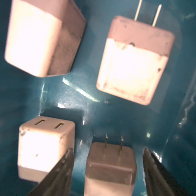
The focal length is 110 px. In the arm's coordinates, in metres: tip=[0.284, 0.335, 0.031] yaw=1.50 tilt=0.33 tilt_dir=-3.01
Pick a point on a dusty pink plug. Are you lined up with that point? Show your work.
Dusty pink plug: at (110, 162)
Where the gripper would land: (110, 158)
Error right in the image ≈ 0.001 m
Error up in the image ≈ 0.002 m
Image right, in the arm's axes = (cos(yaw), sin(yaw)) = (cos(1.50), sin(1.50)) = (0.071, 0.997)
Image up, in the arm's axes = (-sin(yaw), cos(yaw)) = (-0.997, 0.071)
Move = error right × image right + error up × image up = 0.001 × (0.071, 0.997) + 0.002 × (-0.997, 0.071) = (-0.002, 0.001) m
New position = tip + move = (0.284, 0.335) + (-0.002, 0.001) = (0.282, 0.336) m
Length of the move = √((-0.002)² + 0.001²) = 0.002 m
Lined up (within 0.02 m)? 0.002 < 0.02, so yes
